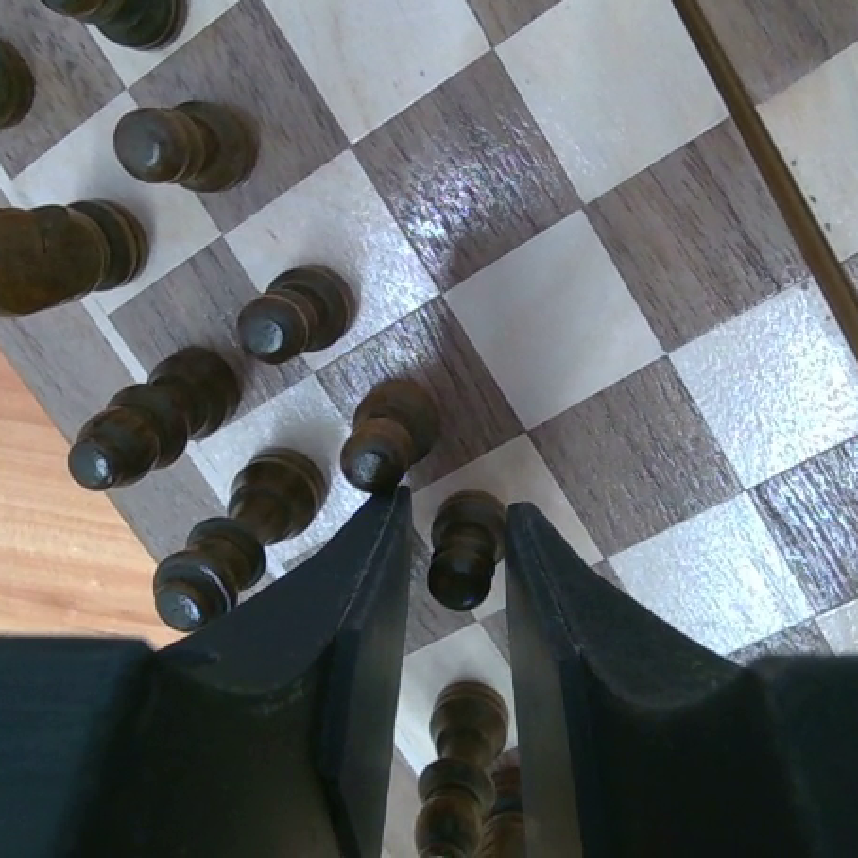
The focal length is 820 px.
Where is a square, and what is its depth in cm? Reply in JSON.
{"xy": [564, 346], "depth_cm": 15.1}
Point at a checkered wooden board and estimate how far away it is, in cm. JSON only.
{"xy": [507, 169], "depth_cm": 14.3}
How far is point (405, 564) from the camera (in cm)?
13.3
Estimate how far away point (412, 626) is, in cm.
17.2
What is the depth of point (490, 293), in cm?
14.9
